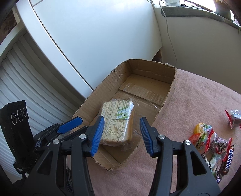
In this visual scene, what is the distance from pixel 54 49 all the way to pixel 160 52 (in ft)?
2.386

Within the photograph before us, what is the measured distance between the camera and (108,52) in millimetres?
307

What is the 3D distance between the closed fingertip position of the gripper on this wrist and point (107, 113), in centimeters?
8.8

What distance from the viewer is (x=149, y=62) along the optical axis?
236mm

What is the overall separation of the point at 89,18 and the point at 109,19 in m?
0.081

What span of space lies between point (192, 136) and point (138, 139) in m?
0.120

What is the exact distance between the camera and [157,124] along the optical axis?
18.9cm

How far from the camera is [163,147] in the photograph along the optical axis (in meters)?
0.061

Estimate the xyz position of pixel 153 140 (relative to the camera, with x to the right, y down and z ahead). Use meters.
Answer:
(0.030, 0.041, 0.072)

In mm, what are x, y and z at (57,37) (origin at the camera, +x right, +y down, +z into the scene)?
(-163, -148, 163)

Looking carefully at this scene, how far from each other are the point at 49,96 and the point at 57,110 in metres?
0.078

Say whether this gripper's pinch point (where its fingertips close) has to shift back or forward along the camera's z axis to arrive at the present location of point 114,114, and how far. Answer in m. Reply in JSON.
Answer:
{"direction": "forward", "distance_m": 0.070}

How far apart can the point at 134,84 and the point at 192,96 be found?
177mm

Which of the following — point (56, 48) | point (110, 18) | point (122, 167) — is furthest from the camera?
point (110, 18)

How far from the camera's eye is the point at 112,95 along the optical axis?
0.285 metres

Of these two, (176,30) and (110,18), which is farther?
(176,30)

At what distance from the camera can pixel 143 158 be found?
15.2 centimetres

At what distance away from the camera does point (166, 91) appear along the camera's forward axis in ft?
0.738

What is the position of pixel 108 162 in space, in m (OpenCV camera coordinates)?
(-0.024, 0.130, 0.143)

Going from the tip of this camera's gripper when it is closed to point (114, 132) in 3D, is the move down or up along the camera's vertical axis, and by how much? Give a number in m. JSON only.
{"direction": "down", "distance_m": 0.037}

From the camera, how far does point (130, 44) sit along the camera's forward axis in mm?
372

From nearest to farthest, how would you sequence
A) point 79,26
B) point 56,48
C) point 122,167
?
point 122,167
point 56,48
point 79,26

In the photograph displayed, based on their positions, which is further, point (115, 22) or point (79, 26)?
point (115, 22)

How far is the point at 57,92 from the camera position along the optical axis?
1.075 ft

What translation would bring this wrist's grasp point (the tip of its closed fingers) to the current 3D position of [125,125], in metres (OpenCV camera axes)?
(0.009, 0.022, 0.043)

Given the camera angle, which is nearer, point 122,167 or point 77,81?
point 122,167

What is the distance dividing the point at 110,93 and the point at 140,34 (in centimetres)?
35.4
